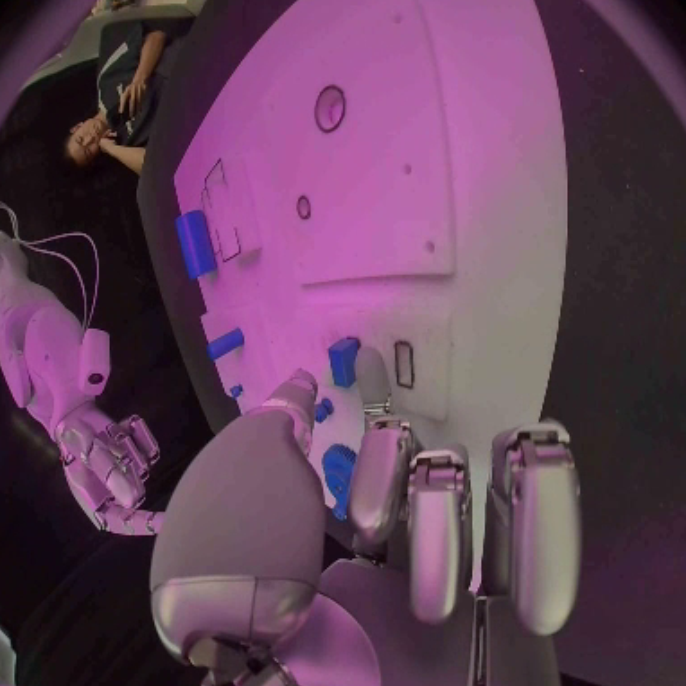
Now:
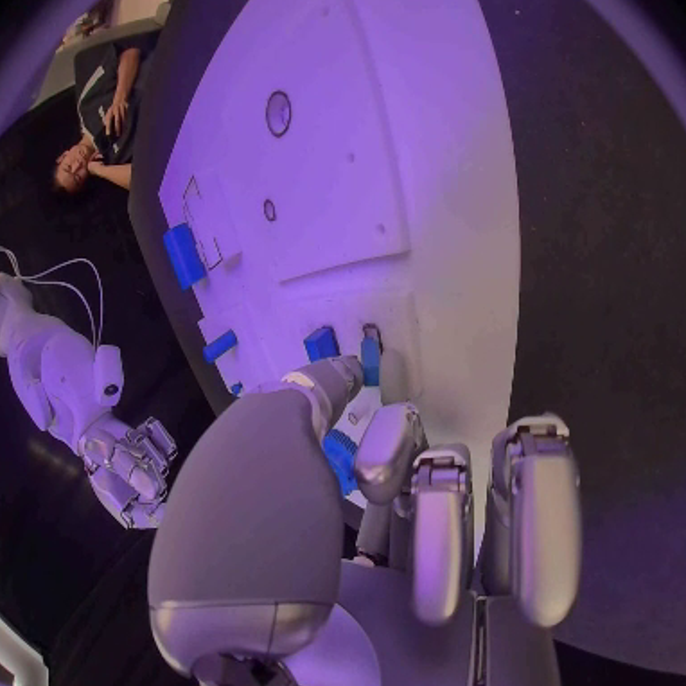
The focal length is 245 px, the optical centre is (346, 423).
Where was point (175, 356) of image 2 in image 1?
[167, 351]
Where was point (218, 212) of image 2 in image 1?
[242, 202]
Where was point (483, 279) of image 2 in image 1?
[525, 313]
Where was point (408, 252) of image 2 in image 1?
[453, 274]
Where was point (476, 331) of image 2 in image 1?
[511, 362]
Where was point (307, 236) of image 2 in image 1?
[345, 240]
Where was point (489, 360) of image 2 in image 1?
[520, 392]
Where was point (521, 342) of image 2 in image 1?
[552, 377]
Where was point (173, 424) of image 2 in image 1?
[158, 426]
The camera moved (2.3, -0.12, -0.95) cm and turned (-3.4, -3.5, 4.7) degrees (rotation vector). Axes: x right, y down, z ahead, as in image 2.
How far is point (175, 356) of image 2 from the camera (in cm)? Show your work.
In image 1: (167, 351)
Lens distortion: too large to triangulate
Depth by eye ≈ 85.7 cm
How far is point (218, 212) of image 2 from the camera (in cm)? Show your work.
In image 1: (242, 202)
Lens distortion: too large to triangulate
Depth by eye ≈ 16.1 cm
